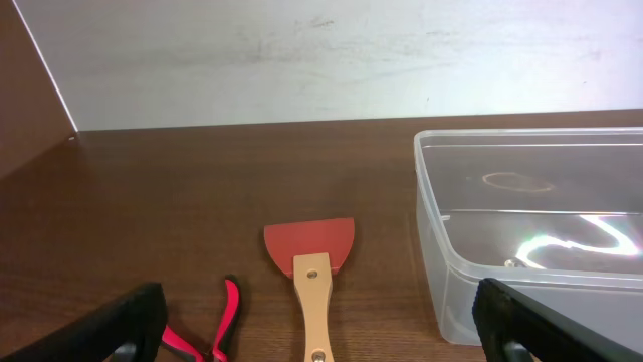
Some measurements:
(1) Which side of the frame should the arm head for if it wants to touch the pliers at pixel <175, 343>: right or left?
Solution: left
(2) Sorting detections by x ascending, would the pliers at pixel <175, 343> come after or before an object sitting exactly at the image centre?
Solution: before
